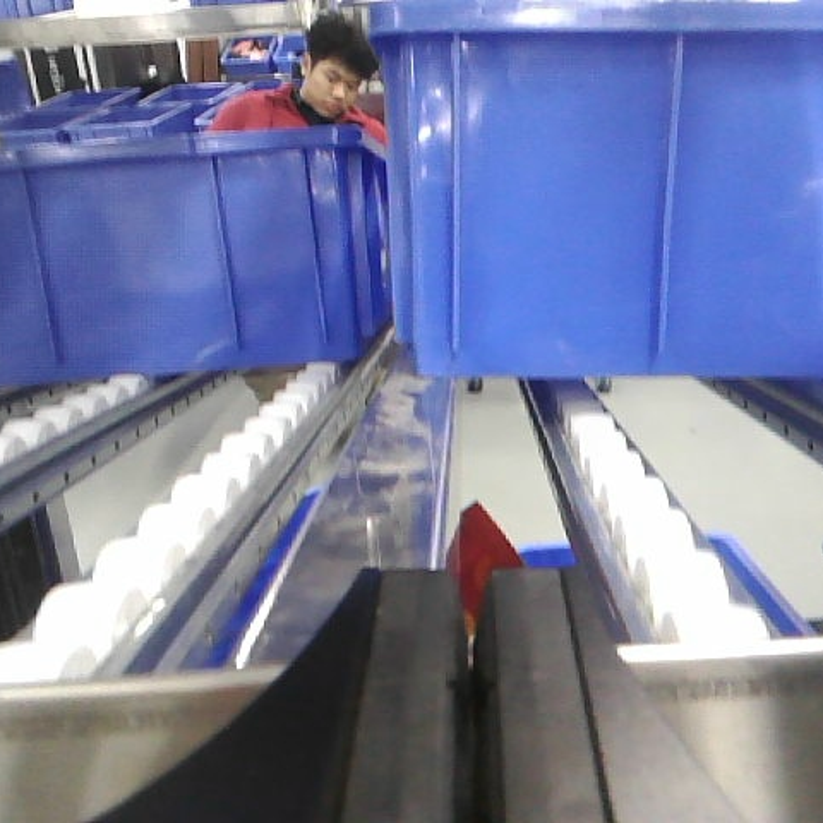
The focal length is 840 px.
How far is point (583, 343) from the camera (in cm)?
43.3
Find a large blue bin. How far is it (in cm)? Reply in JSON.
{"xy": [182, 252], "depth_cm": 62.1}
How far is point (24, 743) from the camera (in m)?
0.173
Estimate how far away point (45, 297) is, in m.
0.628
